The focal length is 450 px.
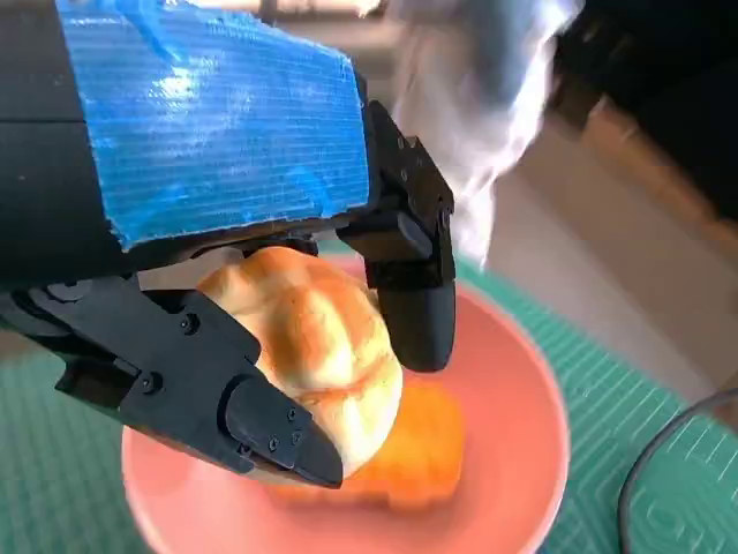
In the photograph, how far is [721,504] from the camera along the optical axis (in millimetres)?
272

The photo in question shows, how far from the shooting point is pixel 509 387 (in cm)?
24.6

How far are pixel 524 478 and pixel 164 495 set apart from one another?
0.512 ft

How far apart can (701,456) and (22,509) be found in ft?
1.366

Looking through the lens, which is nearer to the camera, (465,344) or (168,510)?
(168,510)

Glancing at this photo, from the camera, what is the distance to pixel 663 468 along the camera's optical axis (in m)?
0.288

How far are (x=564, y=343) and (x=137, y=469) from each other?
32.1cm

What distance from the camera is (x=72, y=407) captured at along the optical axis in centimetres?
30.2

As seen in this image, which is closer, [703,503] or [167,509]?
[167,509]

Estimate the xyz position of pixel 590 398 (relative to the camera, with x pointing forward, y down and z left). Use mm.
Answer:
(330, 87, -164)

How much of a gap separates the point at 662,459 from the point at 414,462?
0.618 ft

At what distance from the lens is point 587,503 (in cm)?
26.9

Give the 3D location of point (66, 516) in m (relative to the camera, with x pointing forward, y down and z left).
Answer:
(0.249, 0.131, 0.168)

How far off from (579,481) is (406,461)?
5.30 inches

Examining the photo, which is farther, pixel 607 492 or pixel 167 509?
pixel 607 492

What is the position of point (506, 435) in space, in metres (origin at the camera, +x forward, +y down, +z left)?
(0.233, 0.081, -0.072)

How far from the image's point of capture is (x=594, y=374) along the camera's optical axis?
0.347m

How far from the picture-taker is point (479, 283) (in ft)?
1.404

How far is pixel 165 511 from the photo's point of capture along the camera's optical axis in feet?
0.568

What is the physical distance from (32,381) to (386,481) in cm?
26.7

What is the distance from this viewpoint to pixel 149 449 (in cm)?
18.5
